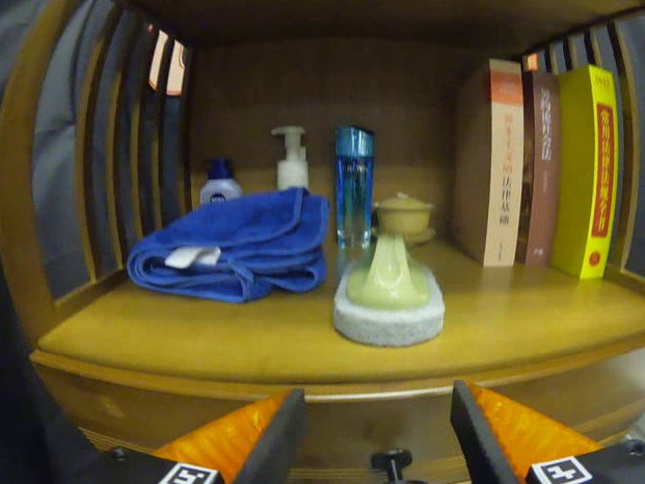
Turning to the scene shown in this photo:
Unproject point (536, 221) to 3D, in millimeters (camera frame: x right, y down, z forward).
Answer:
(243, -30, 335)

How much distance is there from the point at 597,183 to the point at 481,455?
0.329m

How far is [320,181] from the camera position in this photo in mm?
493

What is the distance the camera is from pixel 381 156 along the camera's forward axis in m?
0.485

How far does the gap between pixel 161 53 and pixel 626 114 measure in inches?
21.81

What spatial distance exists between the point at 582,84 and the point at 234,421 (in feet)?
1.438

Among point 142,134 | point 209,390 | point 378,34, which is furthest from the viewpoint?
point 378,34

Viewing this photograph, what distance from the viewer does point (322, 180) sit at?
1.616 ft

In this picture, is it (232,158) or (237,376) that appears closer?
(237,376)

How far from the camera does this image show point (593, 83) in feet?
0.761

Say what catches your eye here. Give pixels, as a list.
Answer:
- drawer knob (396, 476)

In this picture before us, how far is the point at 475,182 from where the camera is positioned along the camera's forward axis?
38.4 cm

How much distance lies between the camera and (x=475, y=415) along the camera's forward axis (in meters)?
0.098

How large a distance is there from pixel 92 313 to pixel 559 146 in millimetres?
517

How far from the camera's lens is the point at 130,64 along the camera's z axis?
0.282m

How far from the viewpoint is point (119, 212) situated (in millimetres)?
319

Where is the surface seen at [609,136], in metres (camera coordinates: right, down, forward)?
(0.291, -0.135, 0.244)

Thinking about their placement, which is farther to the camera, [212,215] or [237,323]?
[212,215]
